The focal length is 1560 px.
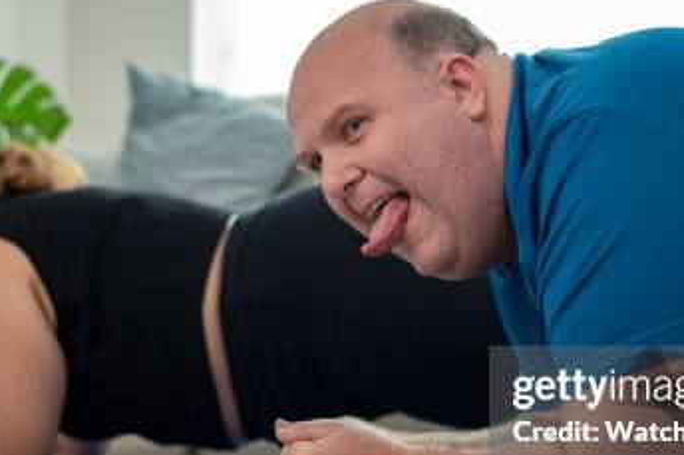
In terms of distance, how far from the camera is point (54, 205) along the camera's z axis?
247 cm

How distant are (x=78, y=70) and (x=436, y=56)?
14.2 feet

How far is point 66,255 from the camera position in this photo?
241 cm

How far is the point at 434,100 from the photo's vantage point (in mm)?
1504

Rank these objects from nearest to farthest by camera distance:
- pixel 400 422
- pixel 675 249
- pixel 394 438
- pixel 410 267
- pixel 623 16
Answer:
1. pixel 675 249
2. pixel 394 438
3. pixel 410 267
4. pixel 400 422
5. pixel 623 16

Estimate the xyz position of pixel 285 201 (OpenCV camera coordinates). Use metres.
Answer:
(-0.08, -0.04, 2.32)

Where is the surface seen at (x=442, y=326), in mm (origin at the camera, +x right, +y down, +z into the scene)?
(135, 133, 2080)

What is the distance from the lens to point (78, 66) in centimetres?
569

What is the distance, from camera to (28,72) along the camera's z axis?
193 inches

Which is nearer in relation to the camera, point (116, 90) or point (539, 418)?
point (539, 418)

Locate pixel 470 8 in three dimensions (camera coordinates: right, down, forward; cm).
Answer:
(42, -72, 515)

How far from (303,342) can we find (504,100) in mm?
789

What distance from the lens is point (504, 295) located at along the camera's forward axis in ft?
5.53

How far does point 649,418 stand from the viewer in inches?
50.3

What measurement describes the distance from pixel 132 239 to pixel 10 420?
0.33m

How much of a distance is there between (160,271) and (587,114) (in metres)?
1.16

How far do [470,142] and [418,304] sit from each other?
2.02ft

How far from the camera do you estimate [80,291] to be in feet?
7.83

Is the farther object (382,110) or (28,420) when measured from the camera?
(28,420)

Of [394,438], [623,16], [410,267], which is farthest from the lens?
[623,16]

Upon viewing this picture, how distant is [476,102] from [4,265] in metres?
1.11

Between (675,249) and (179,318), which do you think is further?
(179,318)

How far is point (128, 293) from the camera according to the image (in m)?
2.40
